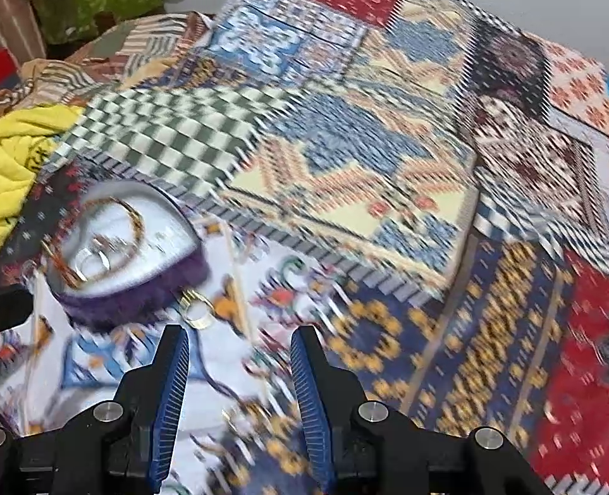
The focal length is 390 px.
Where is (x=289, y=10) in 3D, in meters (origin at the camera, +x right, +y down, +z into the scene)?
(-0.010, -0.385, 0.555)

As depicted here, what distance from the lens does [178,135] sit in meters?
0.30

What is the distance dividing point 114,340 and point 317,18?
1.875 feet

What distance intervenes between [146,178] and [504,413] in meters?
0.31

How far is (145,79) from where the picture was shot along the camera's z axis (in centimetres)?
54.4

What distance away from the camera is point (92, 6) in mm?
1132

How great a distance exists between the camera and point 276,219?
0.26 meters

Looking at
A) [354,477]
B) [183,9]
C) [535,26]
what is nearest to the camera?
[354,477]

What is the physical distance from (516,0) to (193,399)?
1.46 metres

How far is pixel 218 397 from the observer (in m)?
0.20

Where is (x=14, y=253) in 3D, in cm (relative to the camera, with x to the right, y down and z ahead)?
(-24.2, 0.6, 26.3)

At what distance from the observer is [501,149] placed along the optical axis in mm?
457

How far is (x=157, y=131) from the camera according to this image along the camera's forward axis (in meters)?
0.30

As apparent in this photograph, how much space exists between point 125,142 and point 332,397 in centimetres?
28.6

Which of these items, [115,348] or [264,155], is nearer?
[115,348]

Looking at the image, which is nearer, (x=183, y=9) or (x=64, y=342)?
(x=64, y=342)

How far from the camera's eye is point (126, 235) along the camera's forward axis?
0.772 ft
